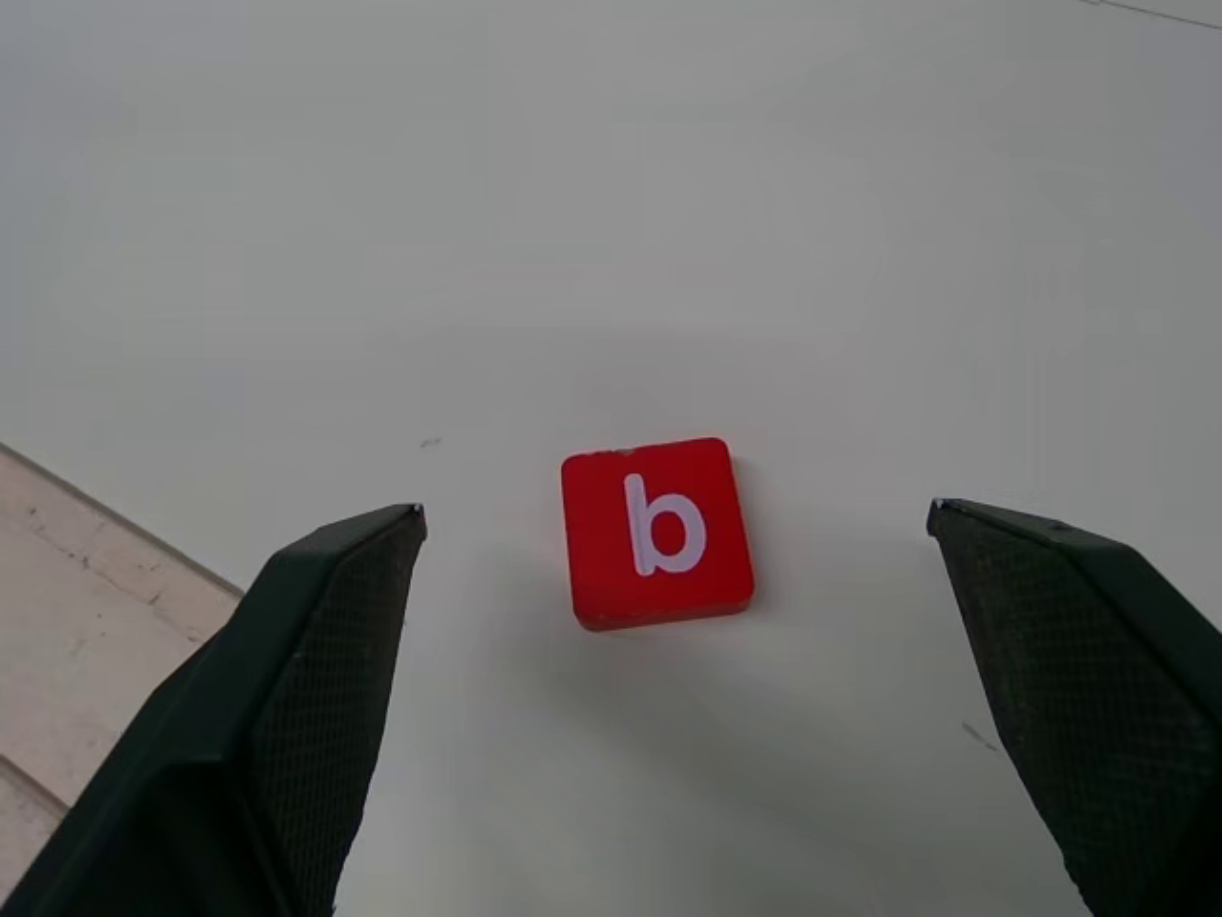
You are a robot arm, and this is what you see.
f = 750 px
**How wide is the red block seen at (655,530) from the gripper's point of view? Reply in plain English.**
The real-world width of the red block seen at (655,530) is close to 0.031 m.

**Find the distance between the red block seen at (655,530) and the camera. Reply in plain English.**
The camera sees the red block seen at (655,530) at a depth of 0.134 m.

